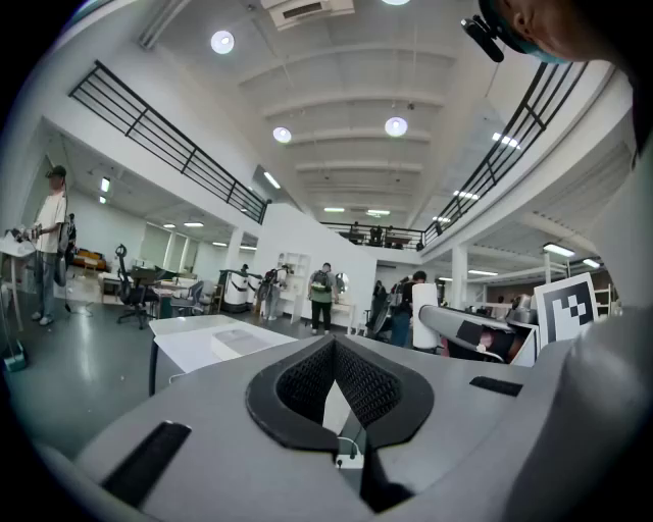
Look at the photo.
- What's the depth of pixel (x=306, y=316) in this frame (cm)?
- 431.7 cm.
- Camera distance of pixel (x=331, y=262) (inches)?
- 173.9 in.
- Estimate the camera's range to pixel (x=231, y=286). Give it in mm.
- 3445 mm.
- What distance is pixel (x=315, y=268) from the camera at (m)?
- 4.452 m.
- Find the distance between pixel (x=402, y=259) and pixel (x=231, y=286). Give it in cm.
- 537.7 cm.
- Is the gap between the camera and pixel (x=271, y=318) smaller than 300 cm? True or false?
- False.
